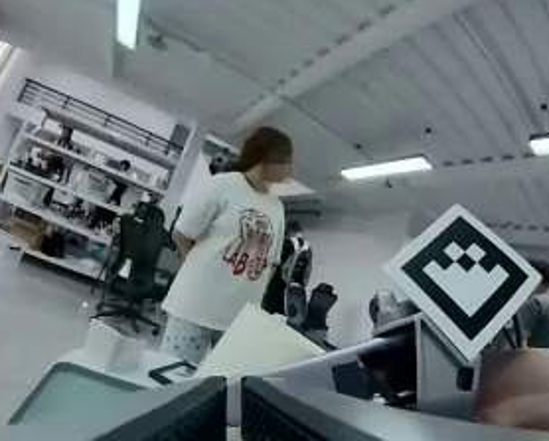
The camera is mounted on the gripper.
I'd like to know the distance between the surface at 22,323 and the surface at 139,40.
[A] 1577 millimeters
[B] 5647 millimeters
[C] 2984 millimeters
[C] 2984 millimeters

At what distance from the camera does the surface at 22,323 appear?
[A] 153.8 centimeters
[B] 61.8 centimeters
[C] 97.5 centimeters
[A] 153.8 centimeters

